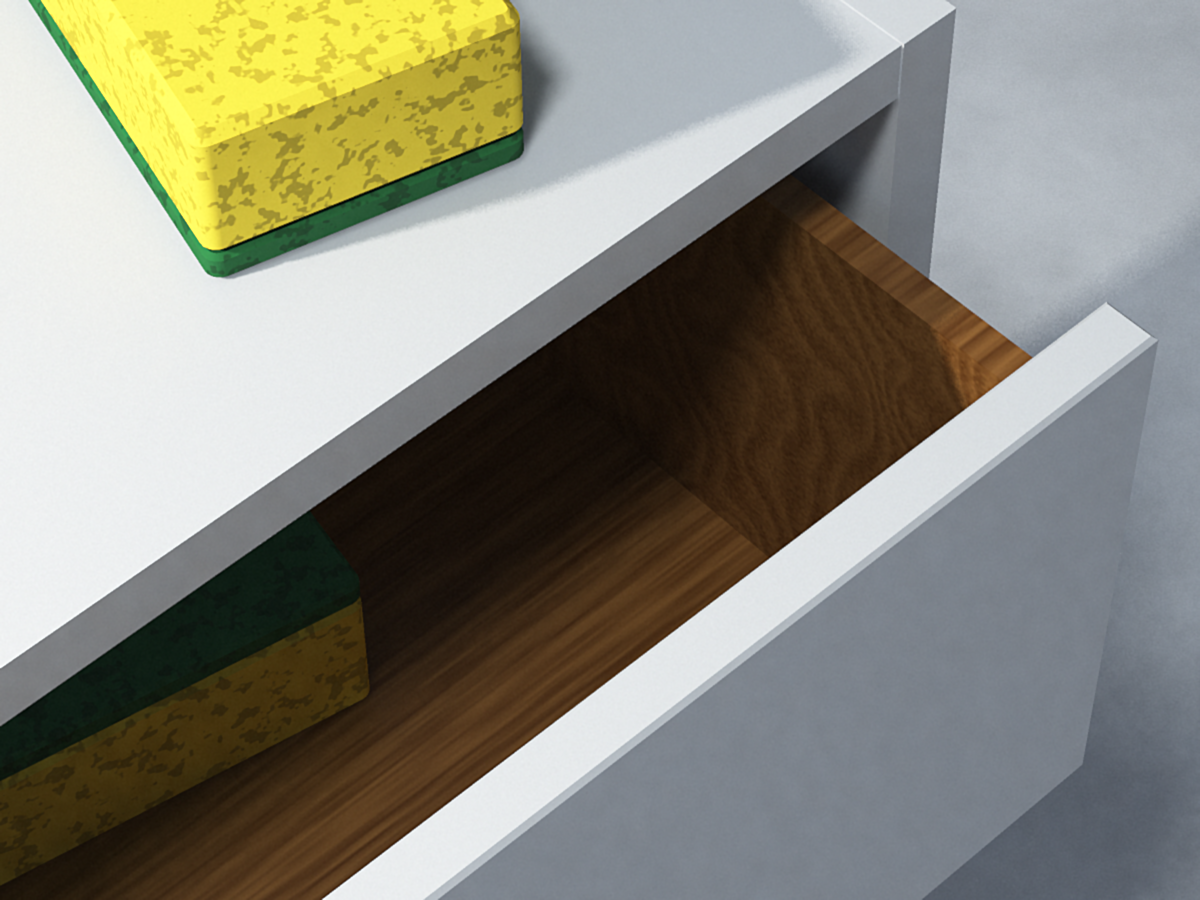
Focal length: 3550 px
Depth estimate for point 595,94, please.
24.7 inches.
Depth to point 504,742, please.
Around 28.2 inches.
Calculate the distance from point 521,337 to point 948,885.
Approximately 19.7 inches.
